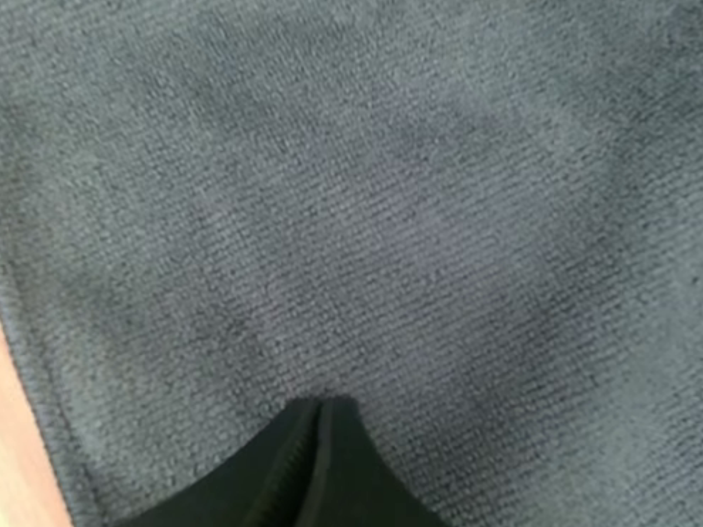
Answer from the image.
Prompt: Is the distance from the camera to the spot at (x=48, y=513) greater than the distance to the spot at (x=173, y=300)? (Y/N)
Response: N.

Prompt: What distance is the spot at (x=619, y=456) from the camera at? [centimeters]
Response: 15.7 centimeters.

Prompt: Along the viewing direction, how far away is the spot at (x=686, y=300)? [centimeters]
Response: 16.7 centimeters.

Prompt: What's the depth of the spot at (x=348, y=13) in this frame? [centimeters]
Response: 18.6 centimeters.

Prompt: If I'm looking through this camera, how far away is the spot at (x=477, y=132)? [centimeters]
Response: 17.8 centimeters.

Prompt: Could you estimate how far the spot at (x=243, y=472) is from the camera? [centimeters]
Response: 10.4 centimeters.

